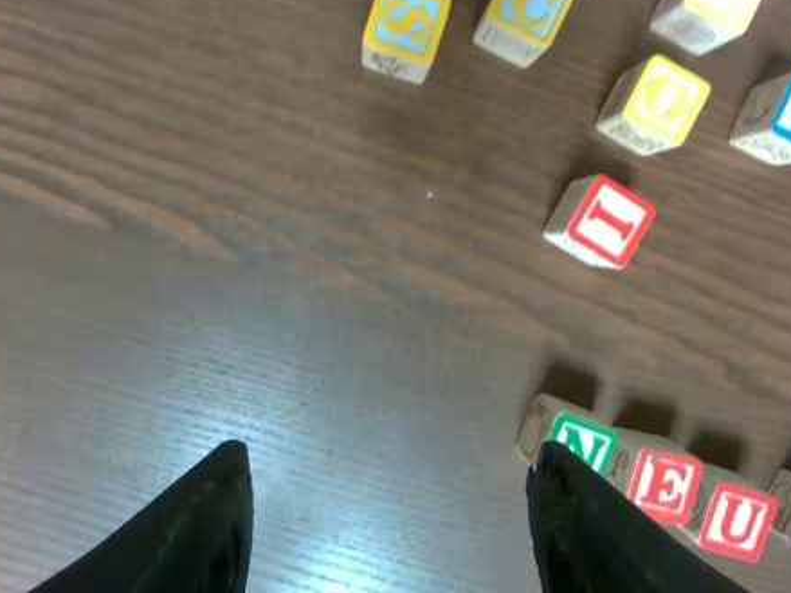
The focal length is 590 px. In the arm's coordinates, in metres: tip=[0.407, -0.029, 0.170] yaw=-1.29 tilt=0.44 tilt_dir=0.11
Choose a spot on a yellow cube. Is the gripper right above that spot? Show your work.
Yellow cube: at (660, 94)
Where the gripper would land: (352, 331)
Gap right in the image ≈ 0.127 m
Gap up in the image ≈ 0.104 m
Image right, in the arm's axes = (cos(yaw), sin(yaw)) = (cos(-1.29), sin(-1.29)) = (0.277, -0.961)
Image up, in the arm's axes = (-sin(yaw), cos(yaw)) = (0.961, 0.277)
Move = gap right × image right + gap up × image up = 0.127 × (0.277, -0.961) + 0.104 × (0.961, 0.277) = (0.135, -0.093) m
Goal = tip + move = (0.407, -0.029) + (0.135, -0.093) = (0.542, -0.122) m
Distance to move = √(0.135² + (-0.093)²) = 0.164 m
Lined up (within 0.02 m)? 0.164 ≥ 0.02, so no
